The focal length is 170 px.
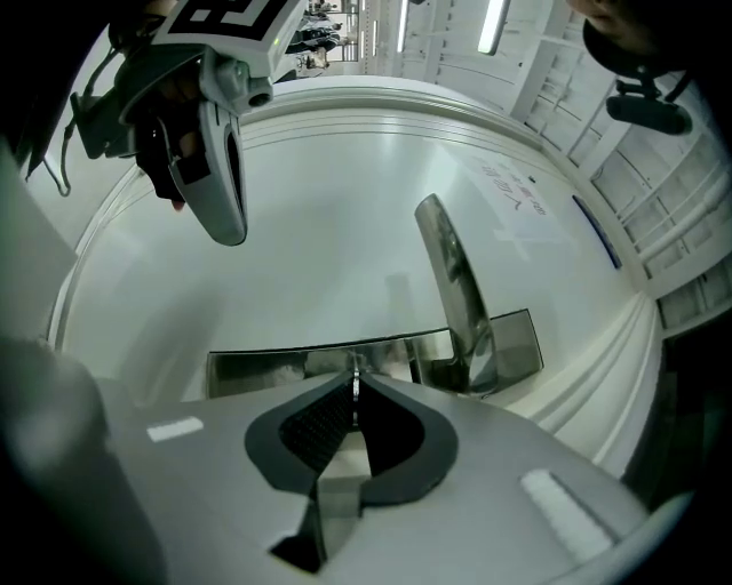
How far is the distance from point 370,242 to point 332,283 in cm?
6.2

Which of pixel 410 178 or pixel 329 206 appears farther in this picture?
pixel 410 178

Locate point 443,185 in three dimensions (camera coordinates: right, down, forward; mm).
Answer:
(126, -164, 238)

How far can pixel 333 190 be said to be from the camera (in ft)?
0.720

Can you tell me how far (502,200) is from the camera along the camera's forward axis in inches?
9.39

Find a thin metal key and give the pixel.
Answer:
(357, 376)

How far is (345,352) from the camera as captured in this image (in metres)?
0.135

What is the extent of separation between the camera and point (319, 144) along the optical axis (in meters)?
0.286

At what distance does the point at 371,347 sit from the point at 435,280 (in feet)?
0.305

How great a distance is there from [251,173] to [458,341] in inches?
15.06

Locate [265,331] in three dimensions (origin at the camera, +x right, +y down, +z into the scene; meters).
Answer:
(-0.088, 0.039, 0.140)

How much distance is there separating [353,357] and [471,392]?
92 mm

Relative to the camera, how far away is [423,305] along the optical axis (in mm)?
156

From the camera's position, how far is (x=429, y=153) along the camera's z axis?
0.286m

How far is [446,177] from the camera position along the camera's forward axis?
0.818 feet

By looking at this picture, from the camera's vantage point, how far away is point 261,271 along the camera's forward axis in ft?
0.539

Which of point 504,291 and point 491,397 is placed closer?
point 491,397

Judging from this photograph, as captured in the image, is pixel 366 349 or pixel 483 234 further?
pixel 483 234
